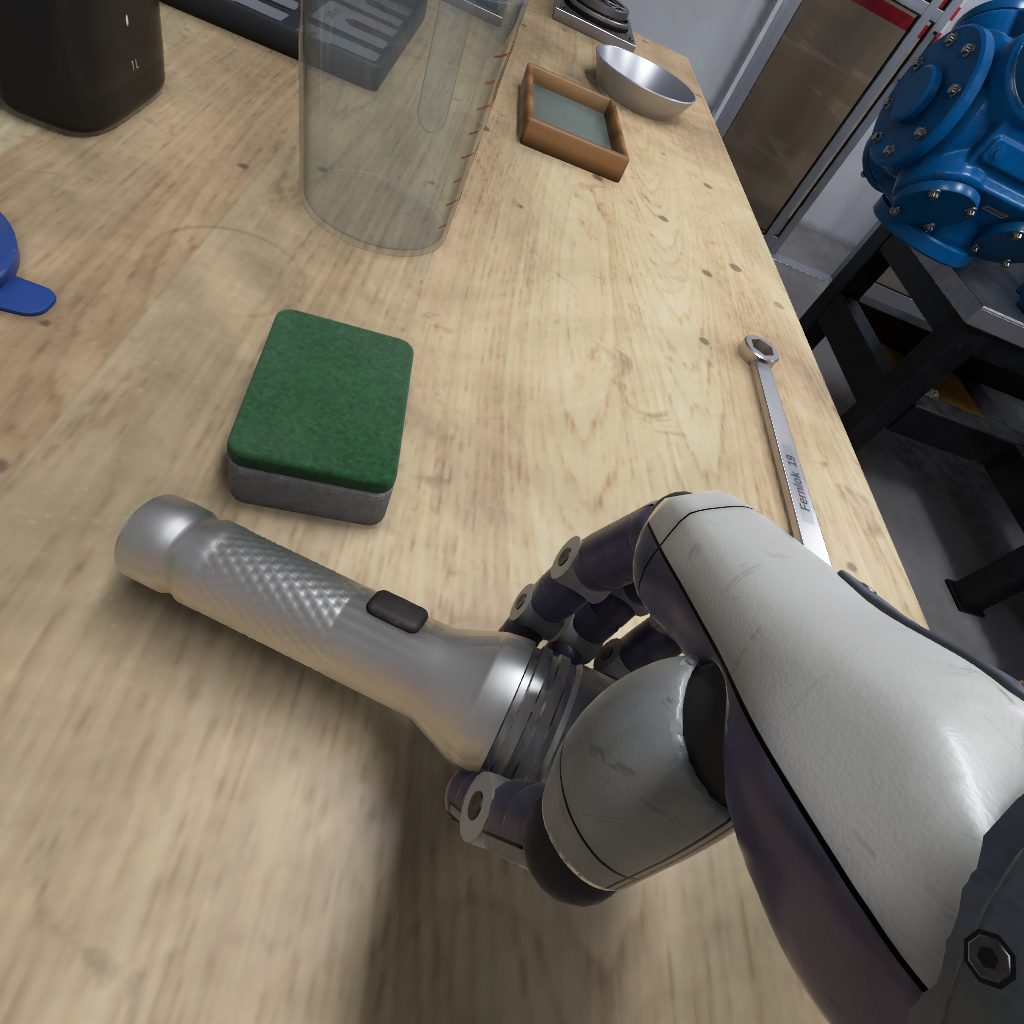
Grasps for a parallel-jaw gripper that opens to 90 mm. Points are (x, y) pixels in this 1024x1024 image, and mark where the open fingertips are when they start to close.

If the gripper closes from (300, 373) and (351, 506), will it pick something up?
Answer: No

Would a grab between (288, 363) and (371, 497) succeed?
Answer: No

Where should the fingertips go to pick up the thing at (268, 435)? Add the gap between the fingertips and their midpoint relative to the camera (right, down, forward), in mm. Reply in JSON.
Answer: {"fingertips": [[227, 404], [420, 447]], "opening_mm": 87, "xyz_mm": [-86, -40, 272]}

